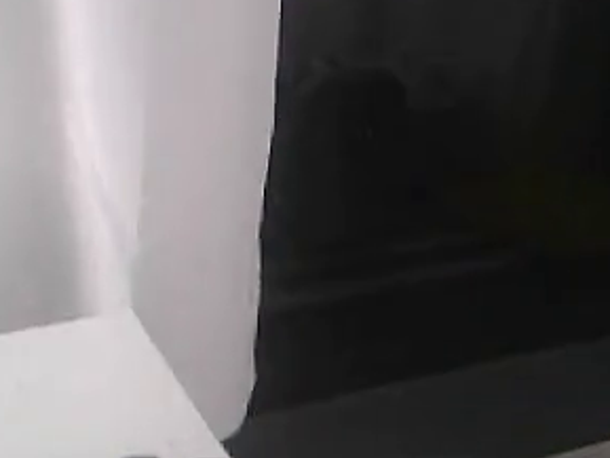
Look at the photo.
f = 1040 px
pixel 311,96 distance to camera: 208 centimeters
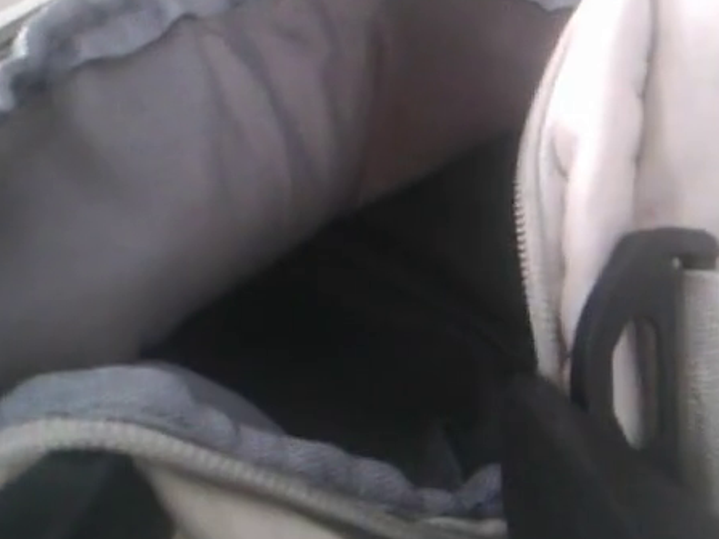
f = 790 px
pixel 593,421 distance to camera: 10 centimeters
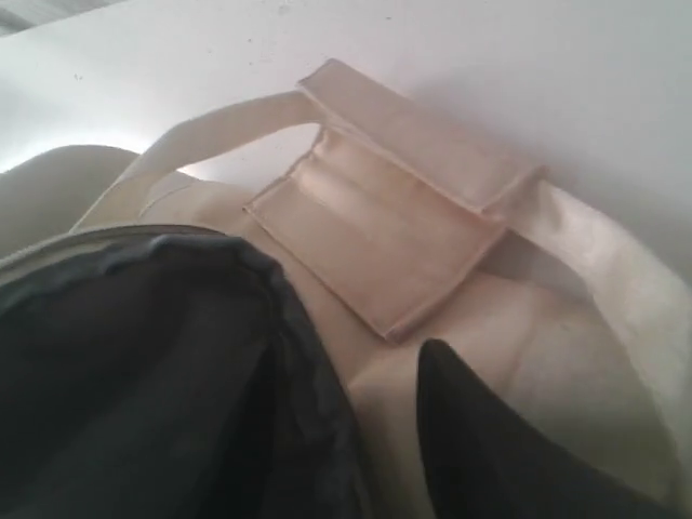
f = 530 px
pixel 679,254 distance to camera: 16 centimeters
